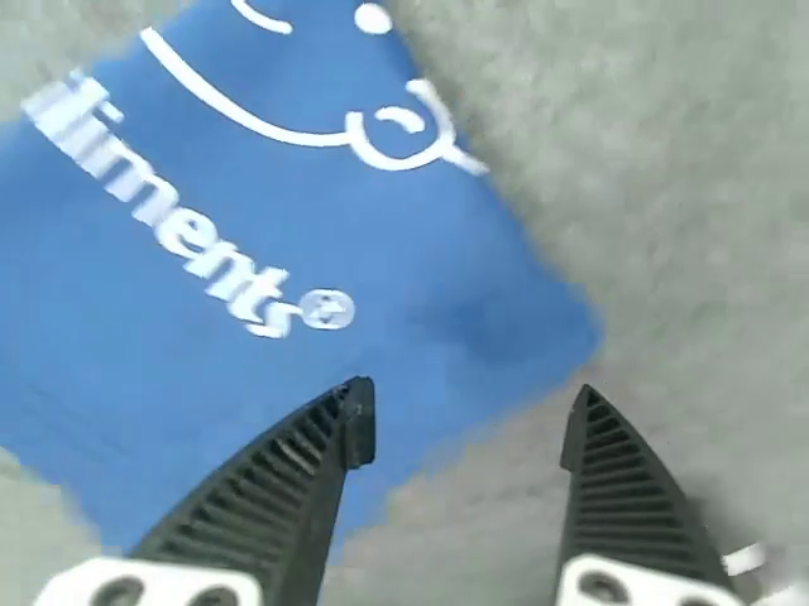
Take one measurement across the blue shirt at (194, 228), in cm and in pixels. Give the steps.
Real size ≈ 17.2 cm
Endpoints: (86, 69), (382, 505)
Size in pixels = √((382 − 86)² + (505 − 69)²) = 527 px
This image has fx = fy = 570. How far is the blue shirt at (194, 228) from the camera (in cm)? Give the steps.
Distance = focal length × real size ÷ size in pixels = 570 × 17.2 ÷ 527 = 18.6 cm
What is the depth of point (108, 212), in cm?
17.7
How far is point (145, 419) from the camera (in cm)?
19.2
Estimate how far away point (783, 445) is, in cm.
22.5
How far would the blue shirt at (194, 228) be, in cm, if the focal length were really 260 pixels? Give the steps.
Distance = focal length × real size ÷ size in pixels = 260 × 17.2 ÷ 527 = 8.5 cm
